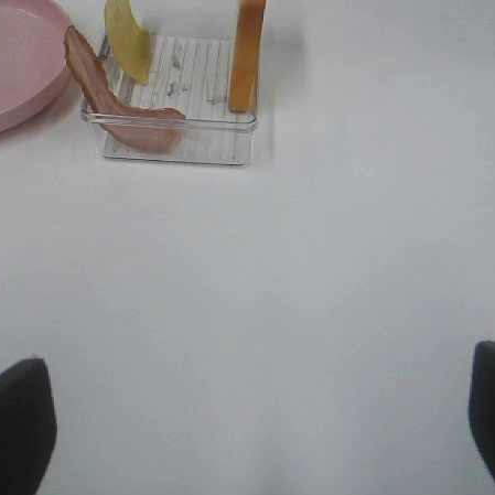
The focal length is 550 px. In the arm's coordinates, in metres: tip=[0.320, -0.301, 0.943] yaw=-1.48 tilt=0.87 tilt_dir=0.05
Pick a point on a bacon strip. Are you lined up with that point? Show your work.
Bacon strip: at (84, 65)
Where the gripper would land if it went straight down: (225, 487)
Offset right in the image ≈ -0.112 m
Offset up in the image ≈ 0.283 m
Image right, in the arm's axes = (cos(yaw), sin(yaw)) = (cos(-1.48), sin(-1.48)) = (0.091, -0.996)
Image up, in the arm's axes = (-sin(yaw), cos(yaw)) = (0.996, 0.091)
Move = offset right * image right + offset up * image up = -0.112 * (0.091, -0.996) + 0.283 * (0.996, 0.091) = (0.272, 0.137) m
Goal = tip + move = (0.320, -0.301) + (0.272, 0.137) = (0.592, -0.164) m
Distance to move = sqrt(0.272^2 + 0.137^2) = 0.305 m
Lined up (within 0.02 m)? 0.305 >= 0.02, so no
